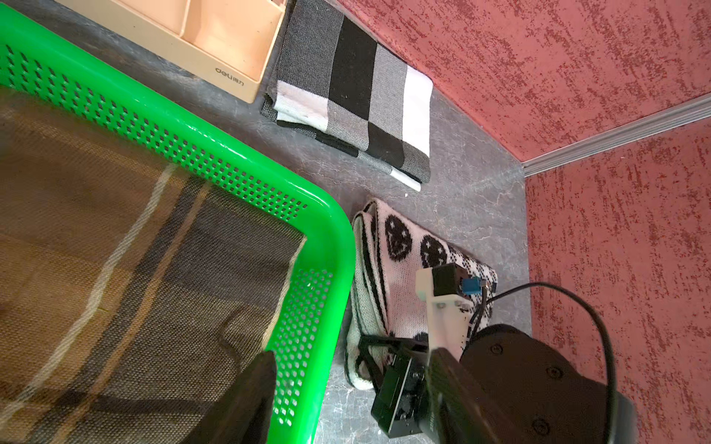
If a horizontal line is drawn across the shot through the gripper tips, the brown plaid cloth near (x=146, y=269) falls above it.
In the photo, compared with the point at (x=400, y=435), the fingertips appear higher.
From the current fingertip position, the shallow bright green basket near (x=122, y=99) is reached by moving 17 cm to the left, 8 cm up and 14 cm forward.
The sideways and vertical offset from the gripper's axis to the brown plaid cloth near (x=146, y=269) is 18 cm to the left and 4 cm down.
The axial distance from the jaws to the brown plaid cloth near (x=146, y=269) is 11 cm.
